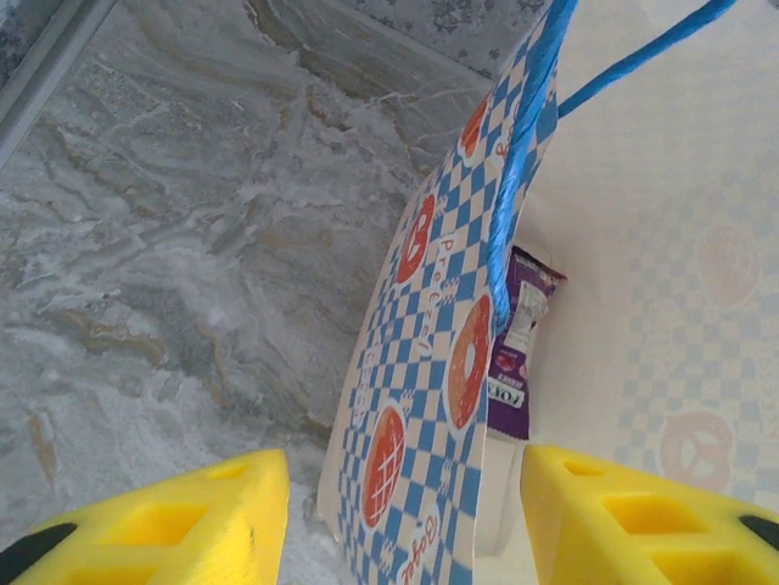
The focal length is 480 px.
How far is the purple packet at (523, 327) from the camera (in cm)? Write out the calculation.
Real size ≈ 15.2 cm
Endpoints: (500, 431), (539, 262)
Size in the image = sqrt((539 - 500)^2 + (431 - 262)^2) = 173 px
Distance = focal length * real size / size in the image = 480 * 15.2 / 173 = 42.2 cm
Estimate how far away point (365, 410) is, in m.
0.254
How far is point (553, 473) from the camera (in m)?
0.076
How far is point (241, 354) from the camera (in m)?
0.369
